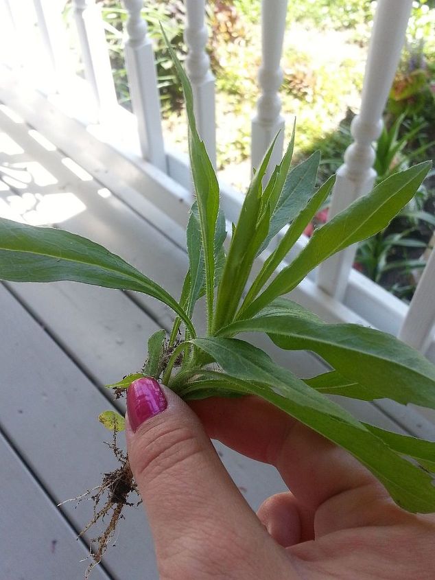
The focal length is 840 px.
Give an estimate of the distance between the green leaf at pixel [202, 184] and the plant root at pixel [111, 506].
Looks like 13.9 cm.
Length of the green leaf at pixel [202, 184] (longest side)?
9.3 cm, roughly.
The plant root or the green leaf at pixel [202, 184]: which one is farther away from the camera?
The plant root is the more distant one.
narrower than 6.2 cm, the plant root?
yes
